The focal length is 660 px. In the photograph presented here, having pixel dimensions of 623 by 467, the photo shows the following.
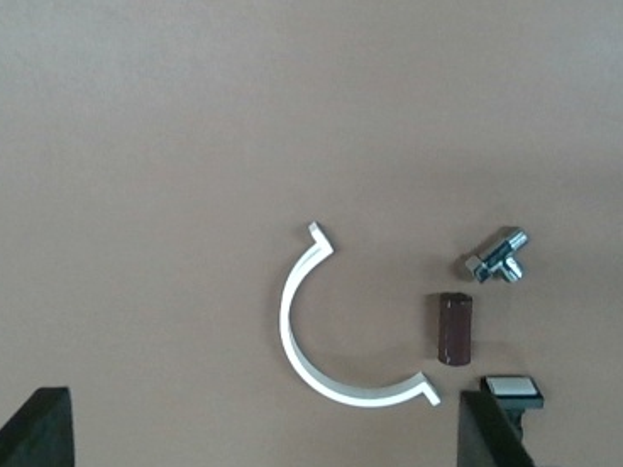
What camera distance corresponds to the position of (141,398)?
24.90 inches

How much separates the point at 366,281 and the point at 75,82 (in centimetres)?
31.7

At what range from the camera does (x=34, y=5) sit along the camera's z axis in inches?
21.81

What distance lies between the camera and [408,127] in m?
0.58

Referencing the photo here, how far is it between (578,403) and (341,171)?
319 millimetres

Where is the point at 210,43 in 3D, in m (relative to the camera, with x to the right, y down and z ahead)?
(-0.088, -0.167, 0.563)

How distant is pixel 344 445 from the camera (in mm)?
645

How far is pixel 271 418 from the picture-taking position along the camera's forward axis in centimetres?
63.8

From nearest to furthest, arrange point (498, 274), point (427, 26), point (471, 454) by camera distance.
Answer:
1. point (471, 454)
2. point (427, 26)
3. point (498, 274)

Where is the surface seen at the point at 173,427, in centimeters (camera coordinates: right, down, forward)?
(-13.1, 18.3, 63.9)

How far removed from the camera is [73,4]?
21.82 inches

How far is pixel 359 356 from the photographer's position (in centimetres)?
62.6

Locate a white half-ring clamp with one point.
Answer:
[295, 356]

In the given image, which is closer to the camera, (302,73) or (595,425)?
(302,73)

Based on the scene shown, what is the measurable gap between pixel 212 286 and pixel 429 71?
0.905 feet

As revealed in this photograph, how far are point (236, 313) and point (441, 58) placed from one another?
11.68 inches

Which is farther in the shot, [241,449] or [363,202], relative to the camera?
[241,449]

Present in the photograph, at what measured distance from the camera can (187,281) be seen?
60.8 centimetres
